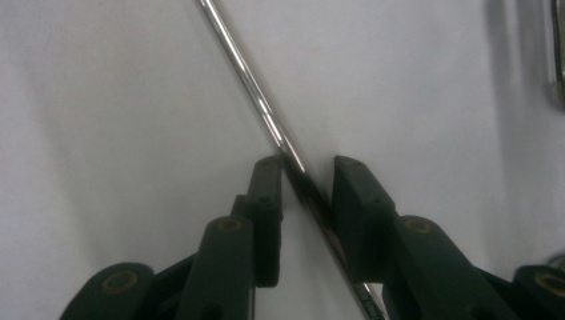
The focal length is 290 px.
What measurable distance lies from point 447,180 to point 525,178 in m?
0.03

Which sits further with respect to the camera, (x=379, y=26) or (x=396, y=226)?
(x=379, y=26)

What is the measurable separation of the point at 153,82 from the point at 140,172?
33 mm

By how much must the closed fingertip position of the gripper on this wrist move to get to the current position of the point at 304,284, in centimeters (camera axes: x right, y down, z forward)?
(0.0, 4.4, 0.4)

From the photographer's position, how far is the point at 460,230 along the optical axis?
116 mm

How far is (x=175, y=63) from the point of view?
10.2 cm

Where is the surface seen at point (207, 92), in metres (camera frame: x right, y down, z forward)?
(-0.027, -0.024, 0.104)

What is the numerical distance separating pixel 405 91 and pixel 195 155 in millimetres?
82

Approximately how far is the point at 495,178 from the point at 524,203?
0.02m

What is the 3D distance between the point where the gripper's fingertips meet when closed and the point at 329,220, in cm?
2.0

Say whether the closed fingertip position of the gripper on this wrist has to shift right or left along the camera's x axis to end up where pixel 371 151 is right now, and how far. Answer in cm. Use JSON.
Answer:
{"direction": "right", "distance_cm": 2.5}

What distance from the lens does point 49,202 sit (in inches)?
4.21

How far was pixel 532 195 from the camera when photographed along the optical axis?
0.12 metres

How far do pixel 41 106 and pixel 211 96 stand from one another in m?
0.06

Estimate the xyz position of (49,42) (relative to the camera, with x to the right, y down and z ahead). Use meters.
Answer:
(-0.080, -0.041, 0.099)

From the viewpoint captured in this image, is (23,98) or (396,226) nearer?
(396,226)

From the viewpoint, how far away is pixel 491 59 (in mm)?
107

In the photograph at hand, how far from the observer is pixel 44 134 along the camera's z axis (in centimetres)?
10.4

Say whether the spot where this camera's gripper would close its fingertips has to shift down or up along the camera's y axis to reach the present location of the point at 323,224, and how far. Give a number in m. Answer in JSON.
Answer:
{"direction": "down", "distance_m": 0.019}

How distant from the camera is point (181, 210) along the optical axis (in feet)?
0.36

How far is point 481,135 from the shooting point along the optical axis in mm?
111

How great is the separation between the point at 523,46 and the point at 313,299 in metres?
0.12

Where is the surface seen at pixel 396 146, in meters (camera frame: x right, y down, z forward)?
(0.043, -0.005, 0.110)

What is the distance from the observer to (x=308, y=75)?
0.10 m
